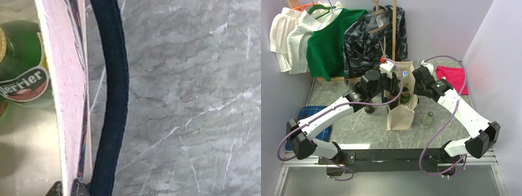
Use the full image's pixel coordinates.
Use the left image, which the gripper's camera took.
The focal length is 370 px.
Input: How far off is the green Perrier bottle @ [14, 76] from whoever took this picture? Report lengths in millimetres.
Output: 227 millimetres
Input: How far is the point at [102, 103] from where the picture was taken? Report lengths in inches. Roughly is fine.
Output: 14 inches
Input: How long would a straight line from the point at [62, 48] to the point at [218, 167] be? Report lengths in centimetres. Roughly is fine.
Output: 28 centimetres
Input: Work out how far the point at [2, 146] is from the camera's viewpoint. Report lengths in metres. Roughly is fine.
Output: 0.35 metres
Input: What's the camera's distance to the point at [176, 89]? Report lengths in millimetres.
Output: 369 millimetres
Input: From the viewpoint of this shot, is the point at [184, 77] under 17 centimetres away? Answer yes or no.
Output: No
